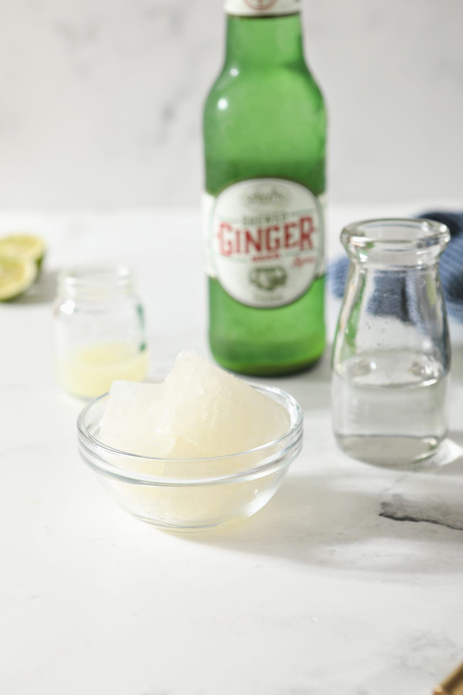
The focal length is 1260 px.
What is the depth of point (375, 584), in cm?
49.3
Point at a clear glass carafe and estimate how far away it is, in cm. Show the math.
Location: (392, 343)
Edge pixels: (388, 463), (396, 219)
Span in the image = sqrt((396 - 388)**2 + (463 - 219)**2) = 244 px
Physical span ~ 11.1 cm
Distance = focal length * physical span / span in the image = 1260 * 11.1 / 244 = 57.3 cm
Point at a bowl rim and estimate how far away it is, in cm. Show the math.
Location: (160, 480)
Edge pixels: (85, 459), (300, 438)
Span in the image = sqrt((300 - 85)**2 + (459 - 438)**2) = 216 px
Physical span ~ 8.7 cm
Distance = focal length * physical span / span in the image = 1260 * 8.7 / 216 = 50.8 cm
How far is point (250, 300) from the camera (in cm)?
66.8
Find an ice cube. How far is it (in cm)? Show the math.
Location: (214, 409)
Edge pixels: (162, 391), (285, 431)
Span in the image = sqrt((285 - 162)**2 + (431 - 391)**2) = 129 px
Physical span ~ 5.3 cm
Distance = focal length * physical span / span in the image = 1260 * 5.3 / 129 = 51.8 cm
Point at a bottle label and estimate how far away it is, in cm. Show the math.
Location: (264, 241)
Edge pixels: (252, 178), (277, 305)
Span in the image = sqrt((277 - 252)**2 + (305 - 178)**2) = 129 px
Physical span ~ 6.7 cm
Distance = focal length * physical span / span in the image = 1260 * 6.7 / 129 = 65.4 cm
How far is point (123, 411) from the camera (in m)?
0.52
